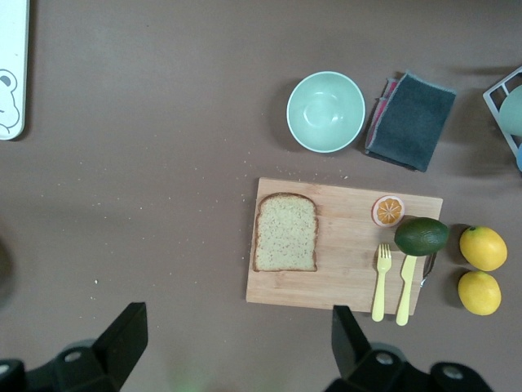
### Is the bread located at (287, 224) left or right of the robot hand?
Right.

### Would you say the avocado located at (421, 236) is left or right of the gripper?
Right.

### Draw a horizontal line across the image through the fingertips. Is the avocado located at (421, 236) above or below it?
Above.

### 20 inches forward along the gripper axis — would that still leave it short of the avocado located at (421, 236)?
No.

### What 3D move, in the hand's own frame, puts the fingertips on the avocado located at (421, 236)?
Right by 10.6 inches; down by 1.7 inches; forward by 13.4 inches.

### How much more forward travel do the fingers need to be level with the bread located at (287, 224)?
15.0 inches.

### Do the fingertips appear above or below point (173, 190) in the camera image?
Below.

